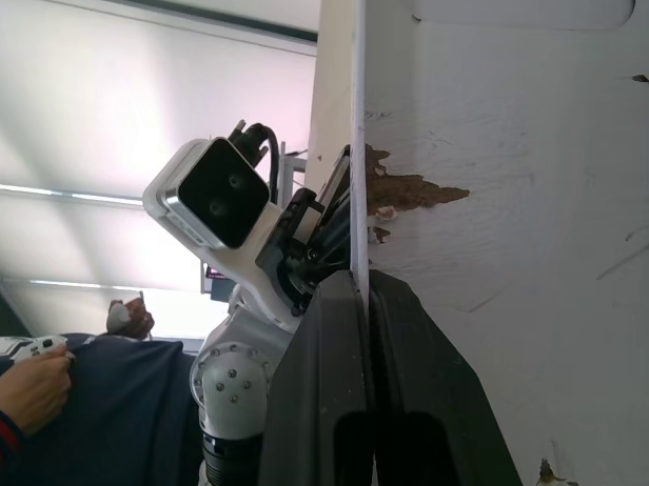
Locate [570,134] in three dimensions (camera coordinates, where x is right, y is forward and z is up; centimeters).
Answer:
(8.1, 13.6, 3.6)

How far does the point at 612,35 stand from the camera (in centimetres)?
14.5

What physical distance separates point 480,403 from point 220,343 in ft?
0.779

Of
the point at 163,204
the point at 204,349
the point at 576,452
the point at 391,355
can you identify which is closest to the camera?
the point at 391,355

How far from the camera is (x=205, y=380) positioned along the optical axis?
0.272 meters

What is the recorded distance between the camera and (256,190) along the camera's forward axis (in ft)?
0.647

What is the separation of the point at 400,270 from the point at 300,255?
0.251ft

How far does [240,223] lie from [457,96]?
0.350 feet

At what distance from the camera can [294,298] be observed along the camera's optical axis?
0.197 metres

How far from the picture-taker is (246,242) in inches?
7.64

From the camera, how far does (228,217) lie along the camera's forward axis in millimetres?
186

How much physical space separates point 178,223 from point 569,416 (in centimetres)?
15.7

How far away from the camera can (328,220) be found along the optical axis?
18.0 cm

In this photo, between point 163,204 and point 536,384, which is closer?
point 536,384

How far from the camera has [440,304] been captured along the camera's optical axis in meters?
0.111

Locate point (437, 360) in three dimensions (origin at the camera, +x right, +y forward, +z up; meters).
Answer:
(0.018, 0.066, -0.019)

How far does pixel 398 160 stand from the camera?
0.404ft

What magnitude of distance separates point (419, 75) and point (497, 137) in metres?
0.031

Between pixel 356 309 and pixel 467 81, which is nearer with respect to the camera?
pixel 356 309

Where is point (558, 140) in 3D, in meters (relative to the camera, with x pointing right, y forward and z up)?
(0.076, 0.135, 0.033)

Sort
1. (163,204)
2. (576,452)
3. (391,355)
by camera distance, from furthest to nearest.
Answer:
(163,204) → (576,452) → (391,355)

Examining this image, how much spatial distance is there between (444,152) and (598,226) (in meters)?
0.054

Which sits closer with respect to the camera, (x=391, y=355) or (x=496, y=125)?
(x=391, y=355)
